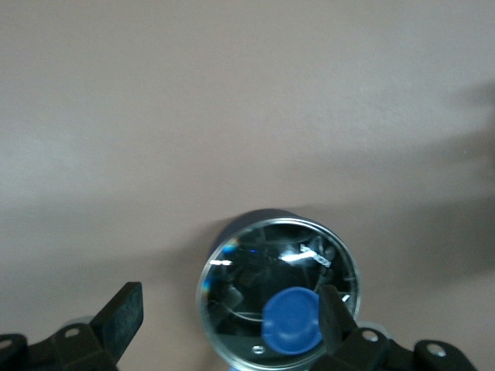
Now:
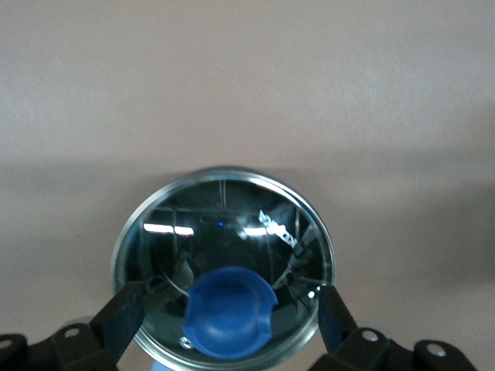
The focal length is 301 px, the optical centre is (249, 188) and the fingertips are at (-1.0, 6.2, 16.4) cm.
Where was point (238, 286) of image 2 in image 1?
[297, 300]
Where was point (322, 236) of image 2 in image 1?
[345, 255]
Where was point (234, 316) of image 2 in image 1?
[296, 323]
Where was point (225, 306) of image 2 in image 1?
[289, 316]
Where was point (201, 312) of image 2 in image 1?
[275, 323]
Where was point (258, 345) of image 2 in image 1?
[317, 342]
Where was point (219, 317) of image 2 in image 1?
[286, 325]
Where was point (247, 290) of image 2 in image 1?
[303, 302]
